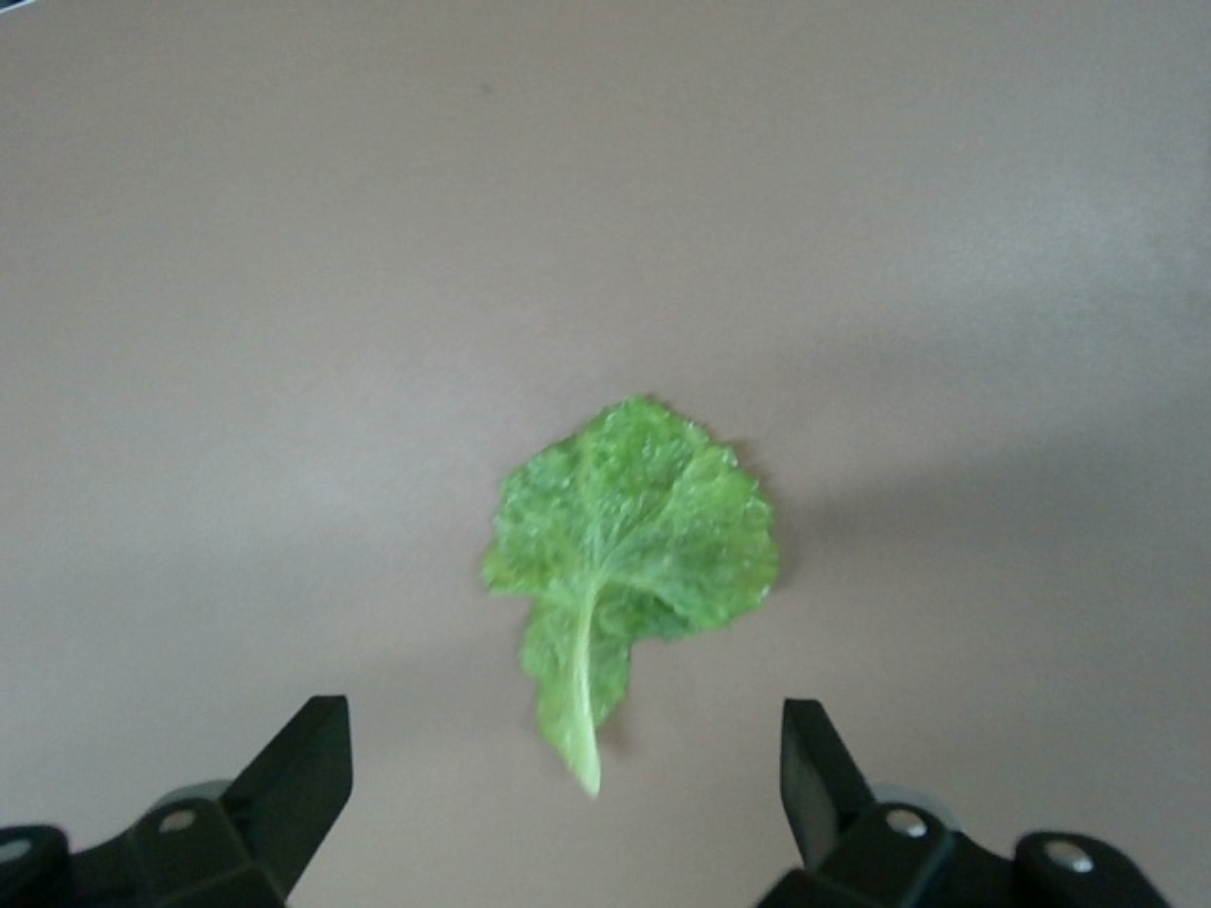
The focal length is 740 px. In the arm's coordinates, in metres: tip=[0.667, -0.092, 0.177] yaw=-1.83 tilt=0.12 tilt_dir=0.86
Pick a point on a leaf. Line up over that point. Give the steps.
Leaf: pixel (632, 528)
Where the gripper would land: (628, 588)
Gap right in the image ≈ 0.002 m
Gap up in the image ≈ 0.027 m
Image right, in the arm's axes = (cos(yaw), sin(yaw)) = (cos(-1.83), sin(-1.83)) = (-0.256, -0.967)
Image up, in the arm's axes = (-sin(yaw), cos(yaw)) = (0.967, -0.256)
Move = gap right * image right + gap up * image up = 0.002 * (-0.256, -0.967) + 0.027 * (0.967, -0.256) = (0.026, -0.009) m
Target = tip + move = (0.667, -0.092) + (0.026, -0.009) = (0.693, -0.101) m
Length of the move = sqrt(0.026^2 + (-0.009)^2) = 0.028 m
Lined up to begin with (within 0.02 m)? 0.028 >= 0.02, so no
